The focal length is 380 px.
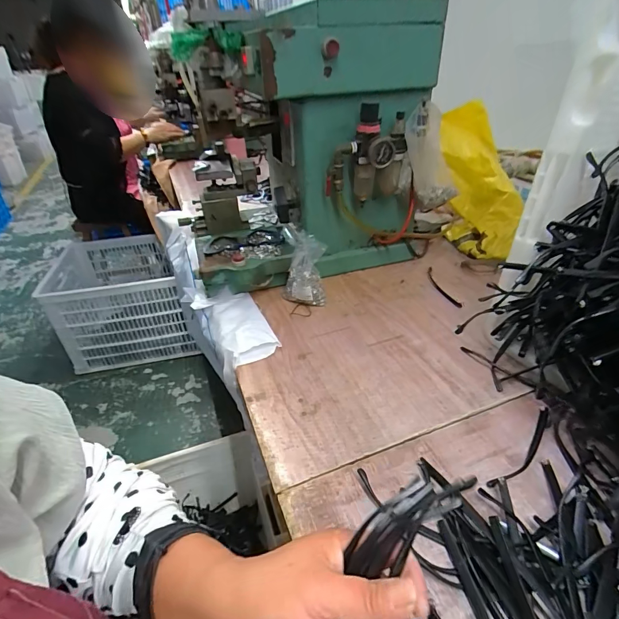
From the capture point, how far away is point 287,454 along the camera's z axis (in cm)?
41.8

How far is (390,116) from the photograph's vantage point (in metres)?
0.602

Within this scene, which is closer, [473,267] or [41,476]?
[41,476]

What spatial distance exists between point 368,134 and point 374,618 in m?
0.587

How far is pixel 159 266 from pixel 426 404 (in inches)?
70.63

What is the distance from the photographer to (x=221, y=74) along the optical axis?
63.7 cm

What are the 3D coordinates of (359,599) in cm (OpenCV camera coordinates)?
(2.7, 15.7, 20.5)

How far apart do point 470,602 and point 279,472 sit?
0.199 m

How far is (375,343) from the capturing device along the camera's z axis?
56.1 centimetres

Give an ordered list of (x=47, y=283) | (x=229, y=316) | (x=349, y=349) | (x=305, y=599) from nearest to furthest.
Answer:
1. (x=305, y=599)
2. (x=349, y=349)
3. (x=229, y=316)
4. (x=47, y=283)

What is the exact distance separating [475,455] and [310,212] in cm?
45.9

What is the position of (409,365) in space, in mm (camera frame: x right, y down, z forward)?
(139, 78, 526)

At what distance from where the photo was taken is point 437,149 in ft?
1.901

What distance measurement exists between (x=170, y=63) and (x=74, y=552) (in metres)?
1.799

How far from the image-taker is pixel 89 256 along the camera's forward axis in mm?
1874

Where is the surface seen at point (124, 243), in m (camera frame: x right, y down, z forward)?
(-0.906, -0.325, 1.848)

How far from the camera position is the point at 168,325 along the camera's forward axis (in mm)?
1586

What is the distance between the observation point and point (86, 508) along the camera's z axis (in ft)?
0.939

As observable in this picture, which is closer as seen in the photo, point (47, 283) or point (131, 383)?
point (131, 383)

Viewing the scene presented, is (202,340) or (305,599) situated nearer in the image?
(305,599)

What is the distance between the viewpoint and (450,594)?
1.003 ft

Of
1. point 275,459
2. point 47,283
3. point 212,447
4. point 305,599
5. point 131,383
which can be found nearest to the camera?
point 305,599

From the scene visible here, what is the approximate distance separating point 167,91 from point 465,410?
6.676 ft
